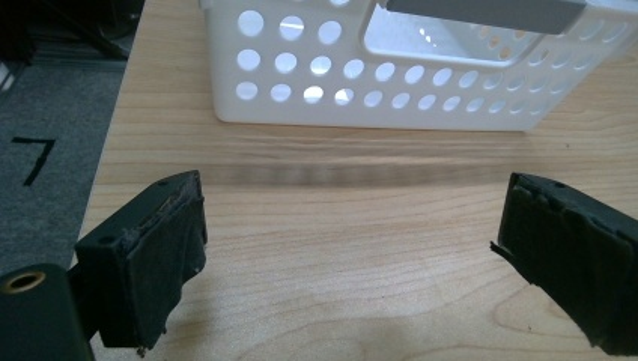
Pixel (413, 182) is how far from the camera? around 15.8 centimeters
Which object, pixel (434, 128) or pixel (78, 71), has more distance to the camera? pixel (78, 71)
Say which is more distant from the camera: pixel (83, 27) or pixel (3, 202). pixel (83, 27)
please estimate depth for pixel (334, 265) around 12.2 centimeters
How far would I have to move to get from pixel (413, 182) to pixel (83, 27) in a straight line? around 135.1 centimeters
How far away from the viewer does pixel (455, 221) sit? around 14.8 centimeters
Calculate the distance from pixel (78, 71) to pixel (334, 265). around 137.5 centimeters
